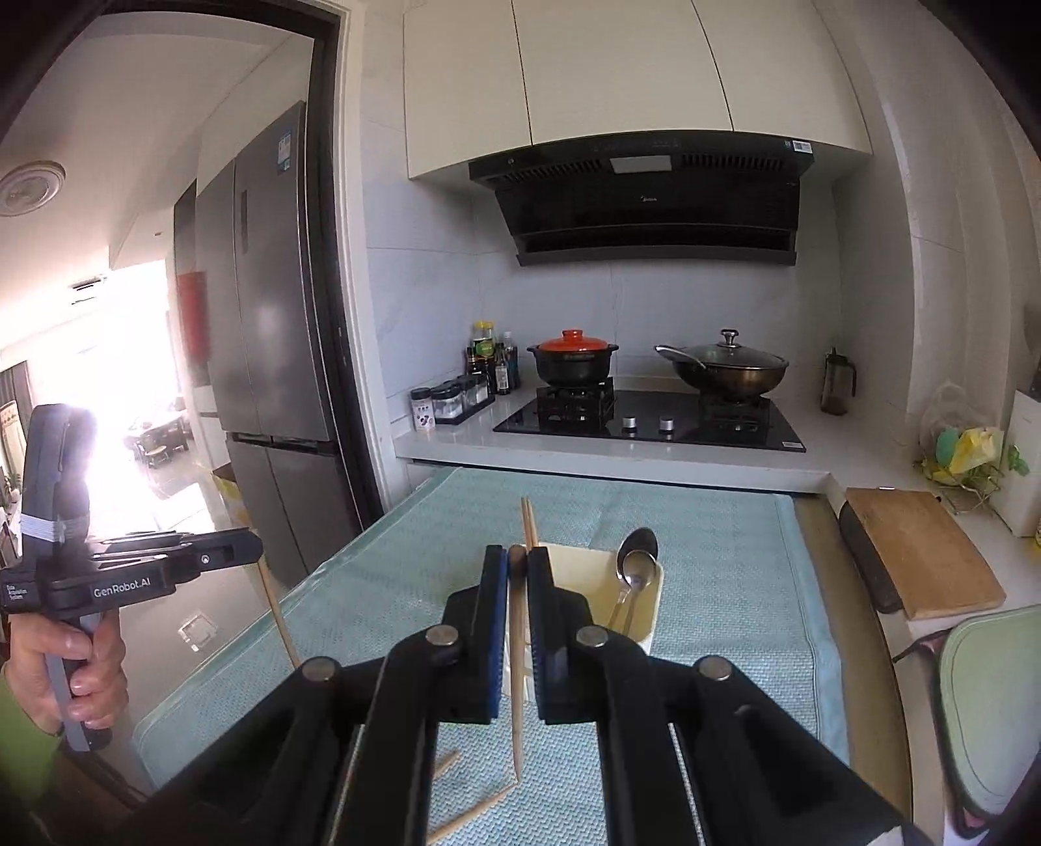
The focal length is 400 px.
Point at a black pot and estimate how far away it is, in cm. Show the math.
Location: (591, 365)
Opposite edges: (536, 367), (609, 365)
Size in the image = √((609 - 536)² + (367 - 365)²) = 73 px
Actual size ≈ 19.9 cm
Distance from the camera = focal length × actual size / size in the image = 400 × 19.9 / 73 = 109.0 cm
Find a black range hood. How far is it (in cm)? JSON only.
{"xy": [684, 192], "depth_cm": 84.1}
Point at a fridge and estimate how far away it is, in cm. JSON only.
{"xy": [272, 377], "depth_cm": 108.5}
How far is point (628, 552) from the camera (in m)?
0.38
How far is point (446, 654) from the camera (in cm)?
7.1
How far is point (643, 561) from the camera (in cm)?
36.8
